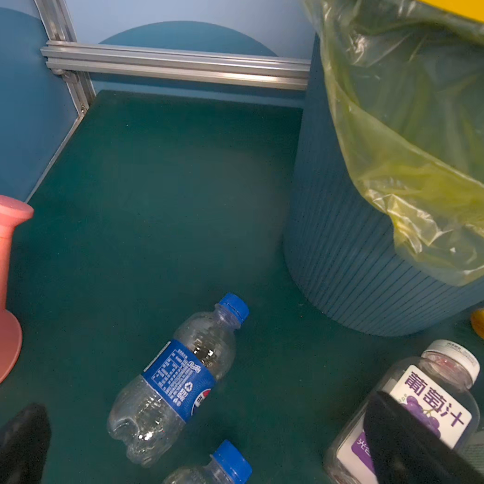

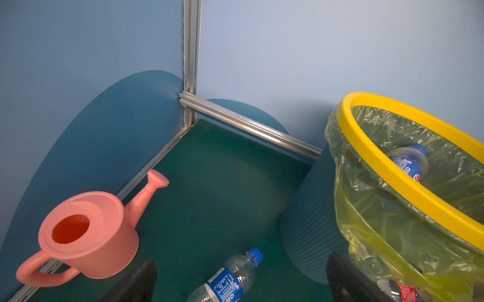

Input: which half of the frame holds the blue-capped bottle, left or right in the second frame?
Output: right
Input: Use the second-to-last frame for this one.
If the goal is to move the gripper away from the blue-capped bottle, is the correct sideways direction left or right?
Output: right
